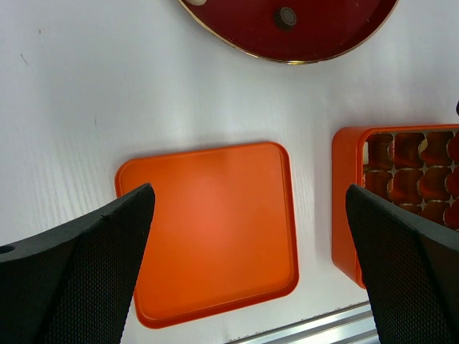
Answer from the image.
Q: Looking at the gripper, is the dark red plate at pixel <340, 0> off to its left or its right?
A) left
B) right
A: B
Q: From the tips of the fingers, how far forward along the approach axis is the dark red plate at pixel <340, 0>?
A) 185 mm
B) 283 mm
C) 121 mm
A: B
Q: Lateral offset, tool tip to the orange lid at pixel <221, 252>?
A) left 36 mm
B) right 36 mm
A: A
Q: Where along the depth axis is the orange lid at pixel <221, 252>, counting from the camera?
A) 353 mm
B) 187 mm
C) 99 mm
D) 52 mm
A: A
